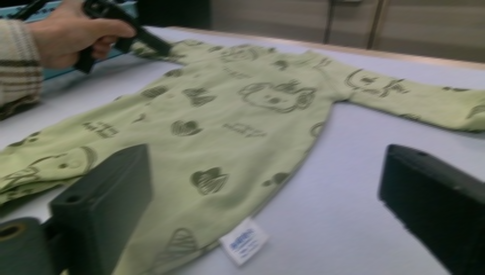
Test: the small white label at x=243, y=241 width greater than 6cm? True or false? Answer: False
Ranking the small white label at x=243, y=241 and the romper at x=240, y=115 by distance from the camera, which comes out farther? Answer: The more distant is the romper.
